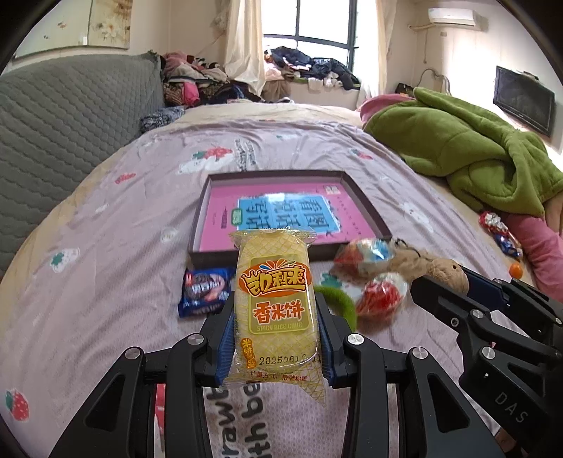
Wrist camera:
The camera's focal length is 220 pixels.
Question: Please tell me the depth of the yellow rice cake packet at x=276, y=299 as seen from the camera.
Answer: roughly 99 millimeters

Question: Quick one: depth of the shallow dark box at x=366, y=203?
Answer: roughly 377 millimeters

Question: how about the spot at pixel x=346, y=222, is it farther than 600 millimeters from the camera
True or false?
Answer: false

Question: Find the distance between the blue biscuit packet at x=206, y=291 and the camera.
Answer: roughly 236 millimeters

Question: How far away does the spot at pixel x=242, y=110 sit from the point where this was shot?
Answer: roughly 1172 millimeters

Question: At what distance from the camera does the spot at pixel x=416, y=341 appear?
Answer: roughly 198 millimeters

